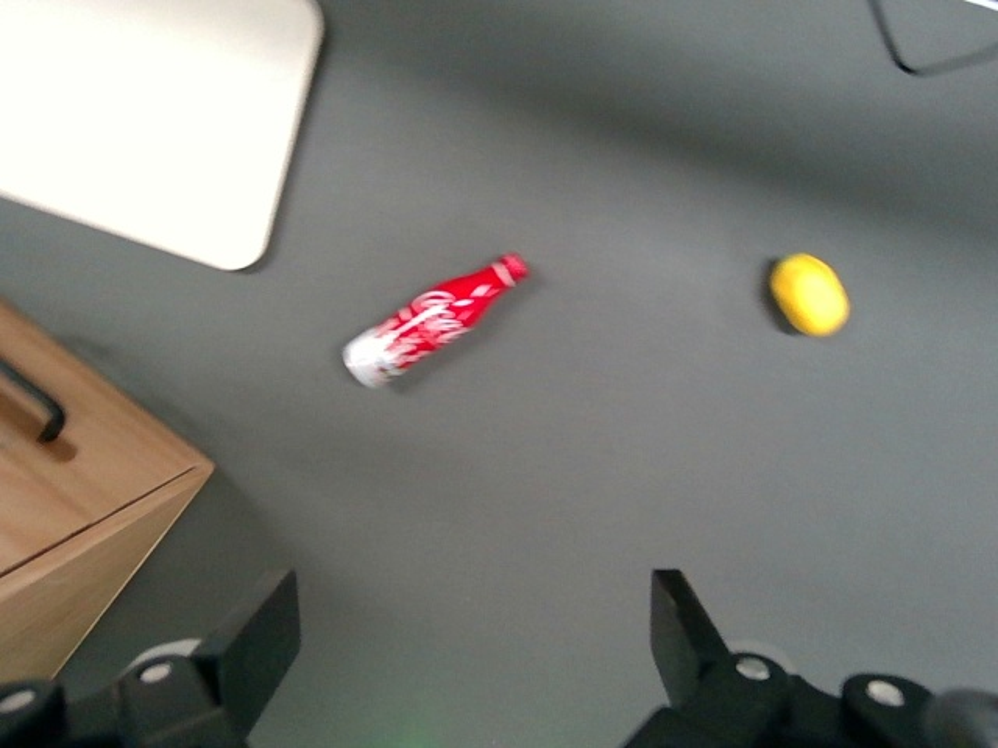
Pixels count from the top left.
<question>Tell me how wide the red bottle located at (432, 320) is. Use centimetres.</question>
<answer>5.3 centimetres</answer>
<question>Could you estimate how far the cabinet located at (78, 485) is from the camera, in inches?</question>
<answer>19.4 inches</answer>
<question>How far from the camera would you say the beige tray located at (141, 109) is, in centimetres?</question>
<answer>57.4 centimetres</answer>
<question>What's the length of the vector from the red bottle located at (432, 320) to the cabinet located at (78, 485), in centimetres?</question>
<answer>32.7 centimetres</answer>
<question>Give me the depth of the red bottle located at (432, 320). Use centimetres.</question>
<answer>55.9 centimetres</answer>
